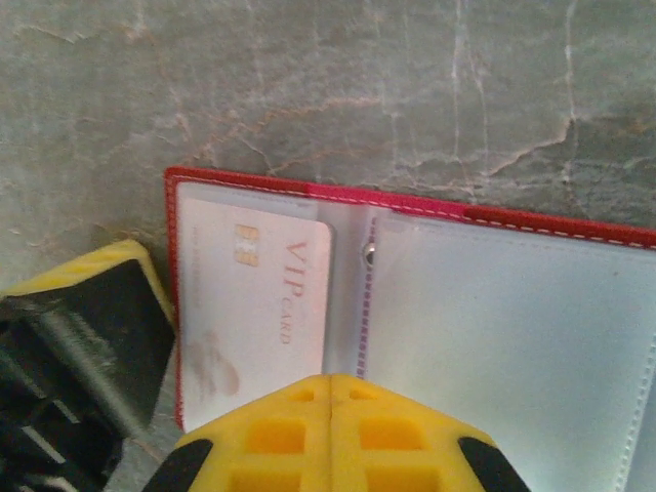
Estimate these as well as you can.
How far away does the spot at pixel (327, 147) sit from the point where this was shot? 4.2 in
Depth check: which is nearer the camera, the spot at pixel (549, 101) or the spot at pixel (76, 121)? the spot at pixel (549, 101)
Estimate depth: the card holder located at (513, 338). 3.5 in
